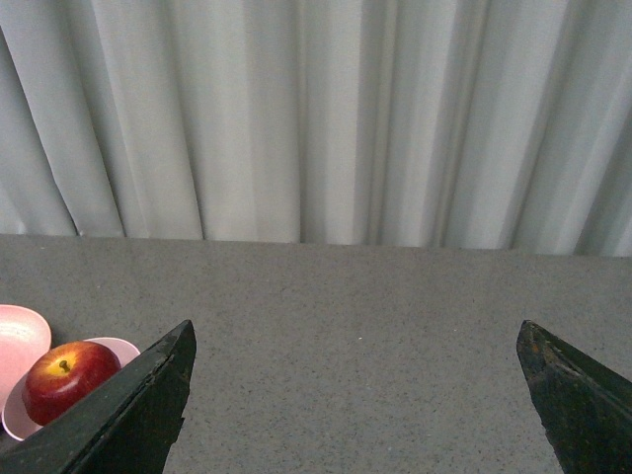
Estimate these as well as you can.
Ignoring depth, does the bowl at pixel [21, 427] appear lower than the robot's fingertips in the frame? Yes
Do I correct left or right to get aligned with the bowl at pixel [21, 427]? Left
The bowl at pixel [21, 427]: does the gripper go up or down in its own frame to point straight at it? Down
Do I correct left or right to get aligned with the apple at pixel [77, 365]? Left
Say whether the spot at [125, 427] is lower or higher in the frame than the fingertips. Lower
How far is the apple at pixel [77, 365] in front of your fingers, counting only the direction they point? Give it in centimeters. 17.3 cm
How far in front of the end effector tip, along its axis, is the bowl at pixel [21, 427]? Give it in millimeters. 148 mm
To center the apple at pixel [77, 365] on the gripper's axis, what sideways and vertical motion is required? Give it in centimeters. Left 22.6 cm / down 20.5 cm
